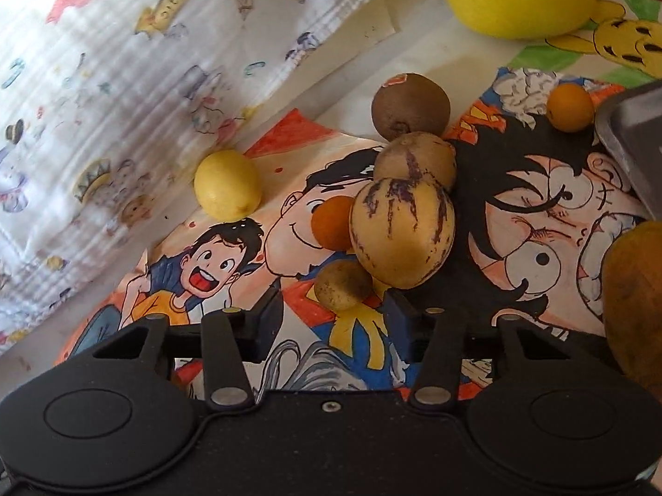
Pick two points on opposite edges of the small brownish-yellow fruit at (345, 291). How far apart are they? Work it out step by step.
Physical span ≈ 2.6 cm
Endpoints: (323, 267), (358, 305)
Span in the image = √((358 - 323)² + (305 - 267)²) = 52 px
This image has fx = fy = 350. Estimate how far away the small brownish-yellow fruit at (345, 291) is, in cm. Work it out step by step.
Distance = focal length · physical span / span in the image = 350 · 2.6 / 52 = 17.5 cm
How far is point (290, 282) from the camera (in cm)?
21.2
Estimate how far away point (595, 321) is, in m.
0.116
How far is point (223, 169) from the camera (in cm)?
25.4
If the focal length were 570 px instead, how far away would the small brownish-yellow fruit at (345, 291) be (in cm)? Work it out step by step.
Distance = focal length · physical span / span in the image = 570 · 2.6 / 52 = 28.5 cm
